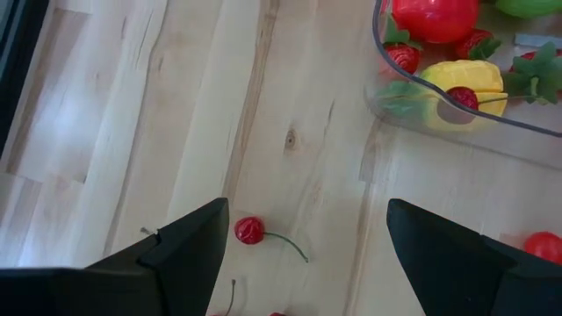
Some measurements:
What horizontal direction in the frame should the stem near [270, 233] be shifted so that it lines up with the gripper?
right

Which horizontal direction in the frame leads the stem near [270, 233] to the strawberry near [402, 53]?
right

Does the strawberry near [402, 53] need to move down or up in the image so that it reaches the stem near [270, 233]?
down

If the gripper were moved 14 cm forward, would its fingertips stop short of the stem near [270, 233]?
no

